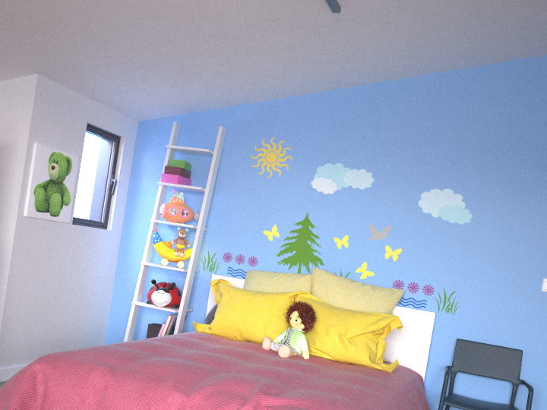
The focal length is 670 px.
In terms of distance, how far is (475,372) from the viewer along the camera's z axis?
4122mm

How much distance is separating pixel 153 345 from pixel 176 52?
1.63 meters

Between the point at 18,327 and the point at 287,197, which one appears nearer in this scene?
the point at 18,327

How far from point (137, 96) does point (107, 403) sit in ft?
8.15

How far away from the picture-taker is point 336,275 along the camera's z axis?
434 centimetres

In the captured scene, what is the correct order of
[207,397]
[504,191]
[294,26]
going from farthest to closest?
[504,191], [294,26], [207,397]

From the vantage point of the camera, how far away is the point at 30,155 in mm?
3986

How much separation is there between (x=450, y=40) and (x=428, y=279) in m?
1.46

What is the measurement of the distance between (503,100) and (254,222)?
5.91 feet

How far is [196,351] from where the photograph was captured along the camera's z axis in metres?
3.31

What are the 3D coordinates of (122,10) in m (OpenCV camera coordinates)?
(-0.71, -0.91, 3.25)

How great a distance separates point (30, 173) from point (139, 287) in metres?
1.14

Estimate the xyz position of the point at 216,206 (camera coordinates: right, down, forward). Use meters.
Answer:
(-0.41, 0.01, 4.86)

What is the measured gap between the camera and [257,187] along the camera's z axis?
478 cm

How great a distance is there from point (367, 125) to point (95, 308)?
2.33m

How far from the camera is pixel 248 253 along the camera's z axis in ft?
15.6

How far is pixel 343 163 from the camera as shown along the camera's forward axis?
4620 mm

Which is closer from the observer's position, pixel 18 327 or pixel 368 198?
pixel 18 327

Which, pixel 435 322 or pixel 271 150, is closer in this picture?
pixel 435 322

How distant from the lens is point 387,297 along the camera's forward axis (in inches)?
165

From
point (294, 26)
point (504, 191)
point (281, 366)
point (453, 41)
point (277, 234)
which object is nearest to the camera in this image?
point (281, 366)

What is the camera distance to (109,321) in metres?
5.02

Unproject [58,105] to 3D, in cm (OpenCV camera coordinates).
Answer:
(-133, -62, 419)
